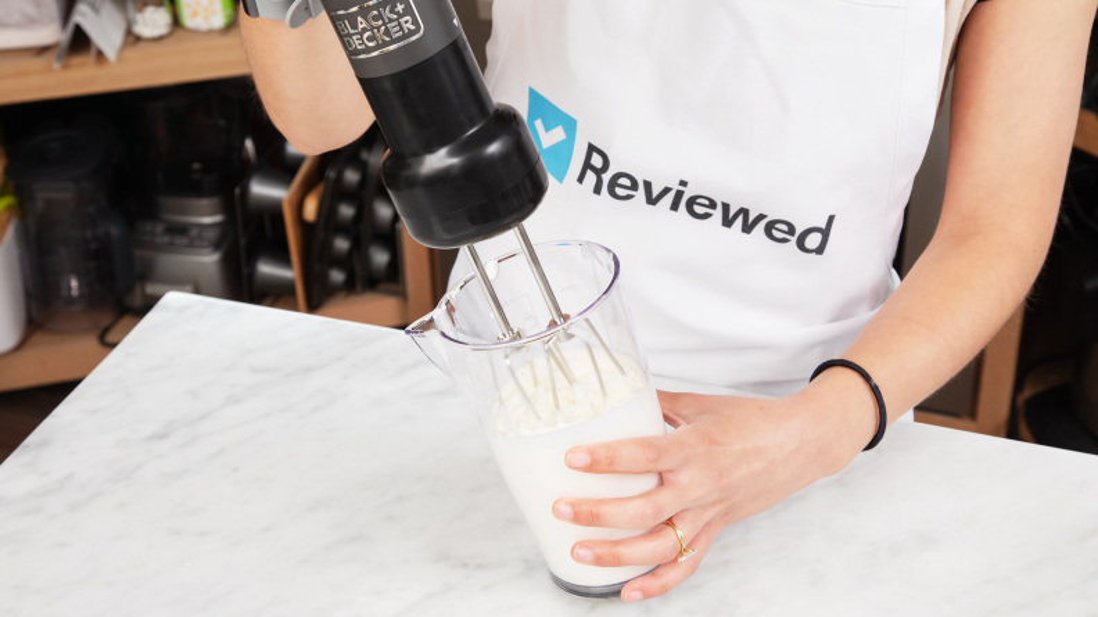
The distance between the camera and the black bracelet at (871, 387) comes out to 900 mm.
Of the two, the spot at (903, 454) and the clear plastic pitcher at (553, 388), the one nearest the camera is the clear plastic pitcher at (553, 388).
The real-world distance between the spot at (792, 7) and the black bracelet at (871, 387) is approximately 260 mm.
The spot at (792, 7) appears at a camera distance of 967 mm.
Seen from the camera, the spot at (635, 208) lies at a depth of 1039 mm.
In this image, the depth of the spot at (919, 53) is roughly 967 mm.
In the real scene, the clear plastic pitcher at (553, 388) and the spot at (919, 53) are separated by 370 mm, point to point.
